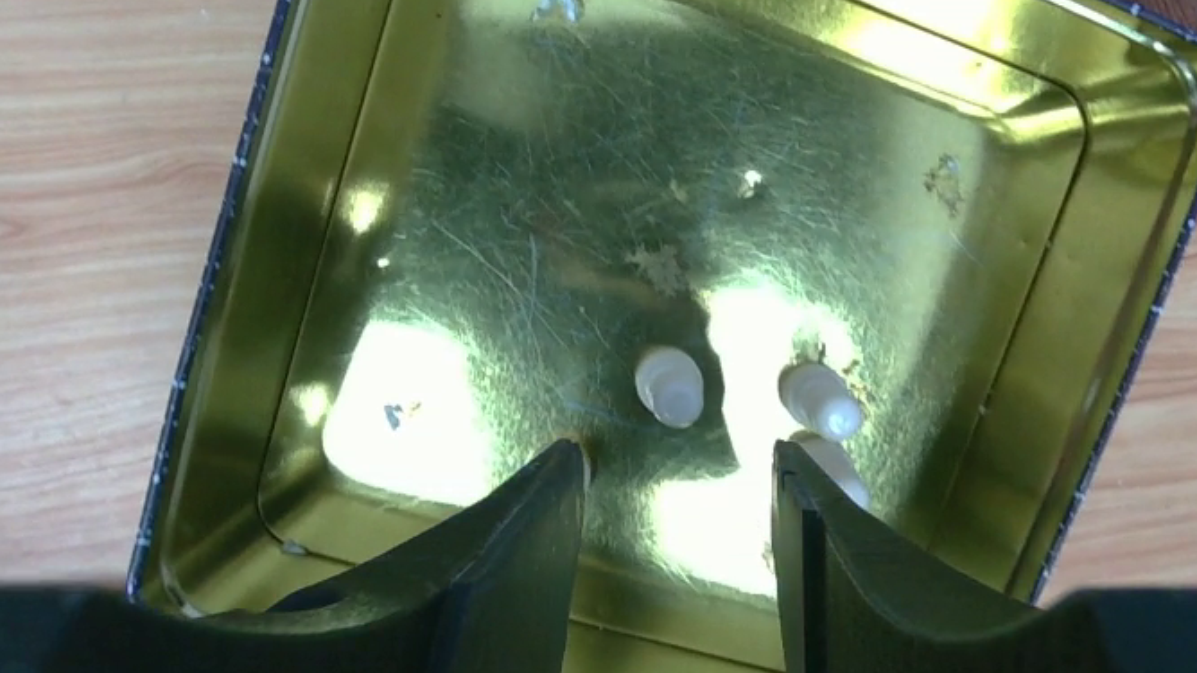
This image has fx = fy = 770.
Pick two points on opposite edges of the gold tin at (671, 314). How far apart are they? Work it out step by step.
Actual size ≈ 16.8 cm
Endpoints: (228, 196), (1107, 431)
Size in the image = √((1107 - 228)² + (431 - 196)²) = 910 px
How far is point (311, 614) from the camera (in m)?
0.067
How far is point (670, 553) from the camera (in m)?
0.201
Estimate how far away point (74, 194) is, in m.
0.174
